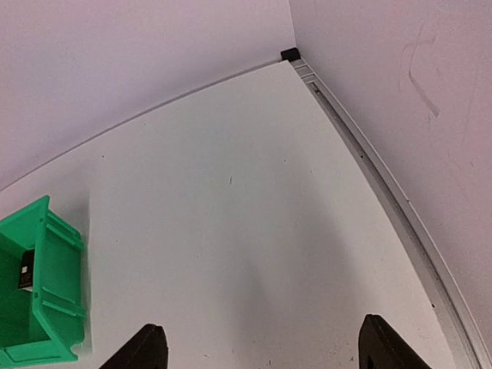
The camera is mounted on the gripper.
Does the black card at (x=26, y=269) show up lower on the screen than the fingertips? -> No.
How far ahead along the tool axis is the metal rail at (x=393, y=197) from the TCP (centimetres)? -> 18.5 centimetres forward.
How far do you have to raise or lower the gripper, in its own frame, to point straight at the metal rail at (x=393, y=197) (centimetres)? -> For the arm to point straight at the metal rail at (x=393, y=197), its up/down shift in the tool frame is 4.3 centimetres down.
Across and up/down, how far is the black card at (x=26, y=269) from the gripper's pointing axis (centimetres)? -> The alignment correction needed for the black card at (x=26, y=269) in the tool frame is 29.6 centimetres to the left and 13.2 centimetres down.
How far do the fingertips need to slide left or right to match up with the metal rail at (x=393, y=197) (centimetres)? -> Roughly 14.1 centimetres to the right for the metal rail at (x=393, y=197).
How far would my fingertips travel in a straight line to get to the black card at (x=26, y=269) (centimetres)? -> Distance is 36.1 centimetres.
